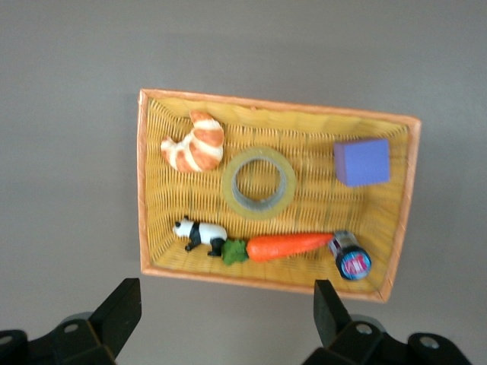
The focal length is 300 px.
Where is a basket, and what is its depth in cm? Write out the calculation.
Position in the image: (303, 132)
Edge pixels: (138, 180), (409, 210)
Size in pixels = √((409 - 138)² + (210 - 180)²) = 273 px
Actual size ≈ 39.8 cm
Depth = focal length × actual size / size in pixels = 300 × 39.8 / 273 = 43.7 cm
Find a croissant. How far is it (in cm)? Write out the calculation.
Position in the image: (198, 153)
Edge pixels: (175, 168), (219, 123)
Size in pixels = √((219 - 175)² + (168 - 123)²) = 63 px
Actual size ≈ 9.6 cm
Depth = focal length × actual size / size in pixels = 300 × 9.6 / 63 = 45.7 cm
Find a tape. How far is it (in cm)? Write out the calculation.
Position in the image: (266, 208)
Edge pixels: (228, 204), (289, 163)
Size in pixels = √((289 - 228)² + (204 - 163)²) = 73 px
Actual size ≈ 11.1 cm
Depth = focal length × actual size / size in pixels = 300 × 11.1 / 73 = 45.6 cm
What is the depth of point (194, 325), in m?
0.555
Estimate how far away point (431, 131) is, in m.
0.467
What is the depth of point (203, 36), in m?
0.451
